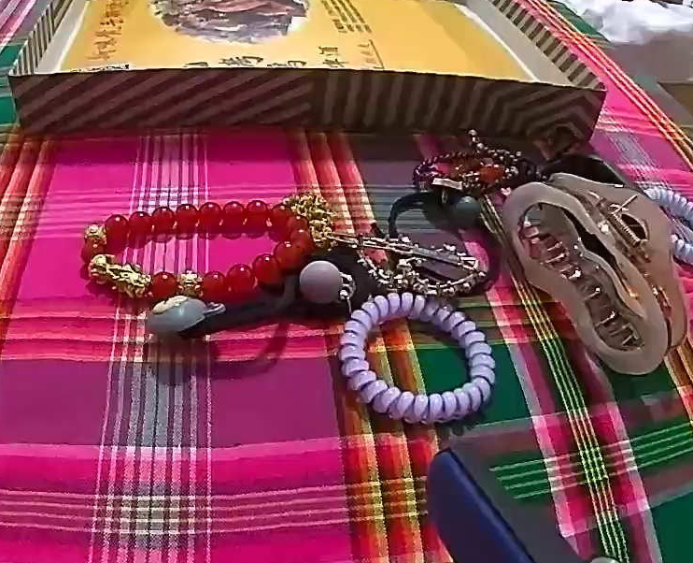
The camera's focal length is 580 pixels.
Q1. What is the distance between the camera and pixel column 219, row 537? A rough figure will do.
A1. Approx. 6 in.

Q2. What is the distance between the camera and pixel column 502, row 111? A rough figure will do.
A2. Approx. 12 in.

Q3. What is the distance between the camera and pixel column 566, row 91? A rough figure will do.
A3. Approx. 12 in.

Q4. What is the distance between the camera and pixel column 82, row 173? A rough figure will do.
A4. Approx. 9 in.

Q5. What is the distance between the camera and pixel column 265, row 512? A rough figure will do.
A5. Approx. 6 in.

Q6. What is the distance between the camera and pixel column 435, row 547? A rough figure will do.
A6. Approx. 6 in.

